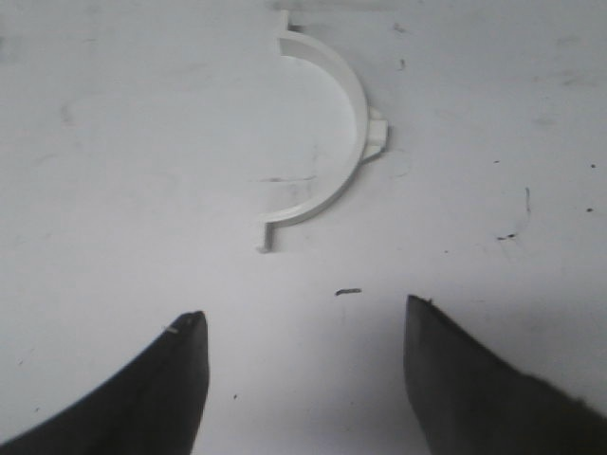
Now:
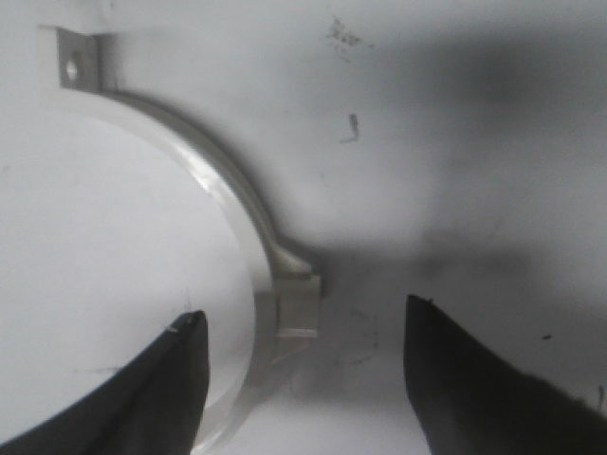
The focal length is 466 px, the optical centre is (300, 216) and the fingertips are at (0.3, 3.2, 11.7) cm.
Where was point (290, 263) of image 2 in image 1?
[375, 114]
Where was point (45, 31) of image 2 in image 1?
[280, 10]
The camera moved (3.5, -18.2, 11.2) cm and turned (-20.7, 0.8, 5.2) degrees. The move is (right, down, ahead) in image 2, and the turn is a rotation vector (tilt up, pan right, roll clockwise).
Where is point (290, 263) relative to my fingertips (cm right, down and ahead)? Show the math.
Match in image 1: (375, 114)
Lens distortion: small
Corrected for the turn = (375, 114) rotated by (20.7, -0.8, -5.2) degrees = (361, -94)
Disparity in y = -94 − 263 = -357 px
Pixels from centre = -94 − 216 = -310 px
Depth = (focal length × move down − pixels from centre × move ahead) ÷ disparity = (466 × (-18.2) − (-310) × 11.2) ÷ (-357) = (-8481.2 − (-3472)) ÷ (-357) = -5009.2 ÷ (-357) = 14.0 cm
Right of the camera = (x − centre x) × depth ÷ focal length = (290 − 300) × 14.0 ÷ 466 = -0.3 cm
Down from the camera = (y − centre y) × depth ÷ focal length = (263 − 216) × 14.0 ÷ 466 = 1.4 cm
Offset = (right, down, depth) − fingertips = (-0.3, 1.4, 14.0) − (0.3, 3.2, 11.7) = (-0.6, -1.8, 2.3) cm
Between the fingers? no
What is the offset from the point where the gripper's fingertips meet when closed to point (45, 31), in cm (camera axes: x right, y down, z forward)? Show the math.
Match in image 1: (280, 10)
Lens distortion: small
Corrected for the turn = (280, 10) rotated by (20.7, -0.8, -5.2) degrees = (234, -239)
Disparity in y = -239 − 31 = -270 px
Pixels from centre = -239 − 216 = -455 px
Depth = (focal length × move down − pixels from centre × move ahead) ÷ disparity = (466 × (-18.2) − (-455) × 11.2) ÷ (-270) = (-8481.2 − (-5096)) ÷ (-270) = -3385.2 ÷ (-270) = 12.5 cm
Right of the camera = (x − centre x) × depth ÷ focal length = (45 − 300) × 12.5 ÷ 466 = -6.8 cm
Down from the camera = (y − centre y) × depth ÷ focal length = (31 − 216) × 12.5 ÷ 466 = -5.0 cm
Offset = (right, down, depth) − fingertips = (-6.8, -5.0, 12.5) − (0.3, 3.2, 11.7) = (-7.1, -8.2, 0.8) cm
Between the fingers? no
